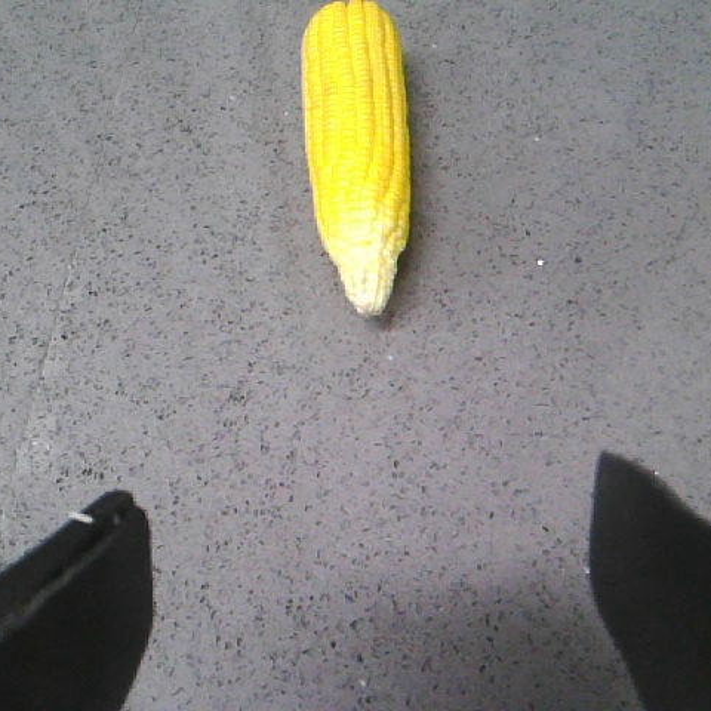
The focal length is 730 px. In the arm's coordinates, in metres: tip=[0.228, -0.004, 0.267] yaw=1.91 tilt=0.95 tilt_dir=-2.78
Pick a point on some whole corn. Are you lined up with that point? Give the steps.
Whole corn: pixel (360, 142)
Where the gripper would land if it went straight down: (393, 694)
Error right in the picture ~ -0.007 m
Error up in the picture ~ 0.211 m
Picture right, in the arm's axes = (cos(yaw), sin(yaw)) = (cos(1.91), sin(1.91)) = (-0.333, 0.943)
Picture up, in the arm's axes = (-sin(yaw), cos(yaw)) = (-0.943, -0.333)
Move = error right * picture right + error up * picture up = -0.007 * (-0.333, 0.943) + 0.211 * (-0.943, -0.333) = (-0.197, -0.077) m
New position = tip + move = (0.228, -0.004) + (-0.197, -0.077) = (0.031, -0.081) m
Length of the move = sqrt((-0.197)**2 + (-0.077)**2) = 0.212 m
Lined up (within 0.02 m)? 0.212 >= 0.02, so no
